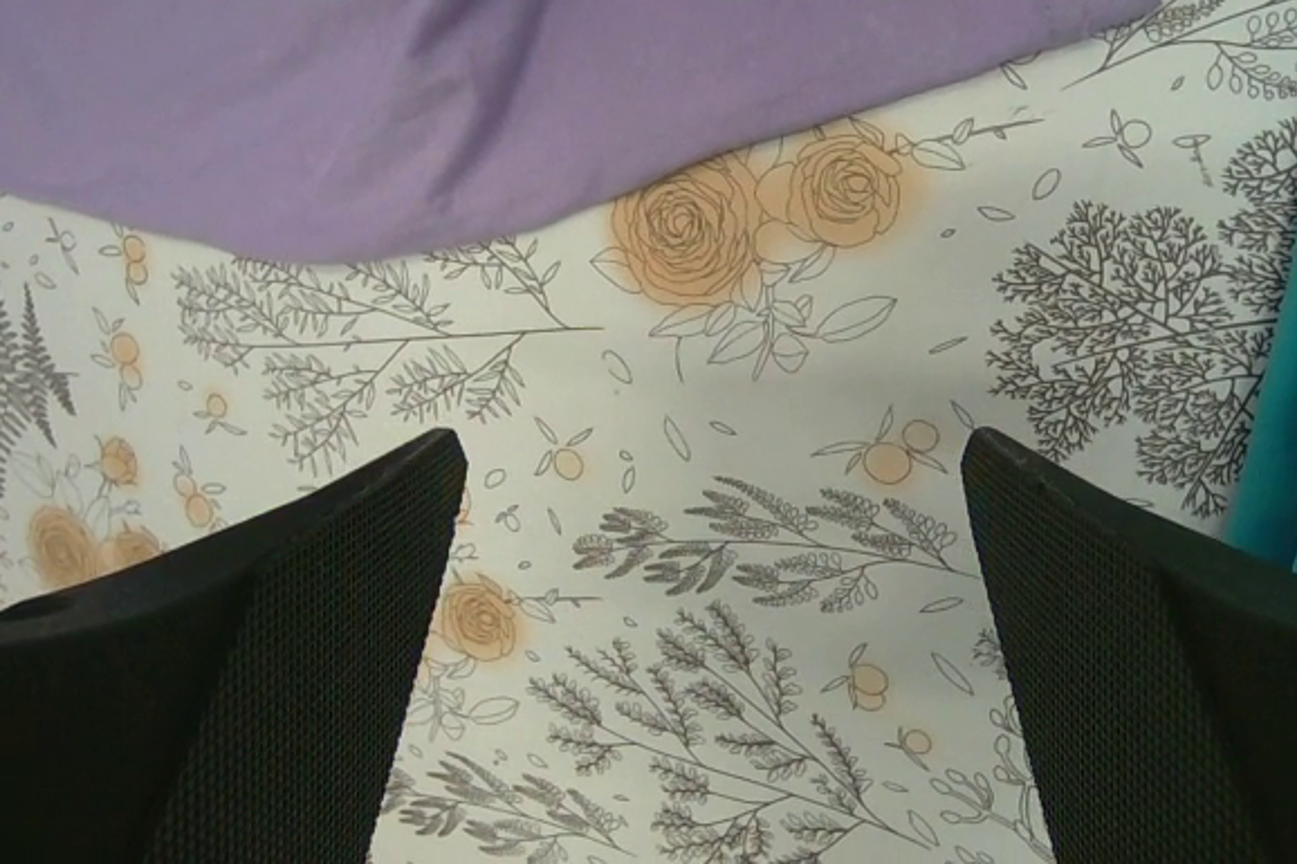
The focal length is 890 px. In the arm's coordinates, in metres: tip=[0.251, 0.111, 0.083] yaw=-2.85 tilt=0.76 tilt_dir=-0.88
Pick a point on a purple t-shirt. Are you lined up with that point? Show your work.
Purple t-shirt: pixel (322, 23)
Going straight down, the gripper lands at: (817, 361)
Gap right in the picture ≈ -0.143 m
Gap up in the picture ≈ 0.086 m
Picture right, in the arm's axes = (cos(yaw), sin(yaw)) = (cos(-2.85), sin(-2.85)) = (-0.958, -0.287)
Picture up, in the arm's axes = (-sin(yaw), cos(yaw)) = (0.287, -0.958)
Move = gap right * picture right + gap up * picture up = -0.143 * (-0.958, -0.287) + 0.086 * (0.287, -0.958) = (0.162, -0.041) m
New position = tip + move = (0.251, 0.111) + (0.162, -0.041) = (0.413, 0.070) m
Length of the move = sqrt(0.162^2 + (-0.041)^2) = 0.167 m
Lined up (within 0.02 m)? 0.167 >= 0.02, so no
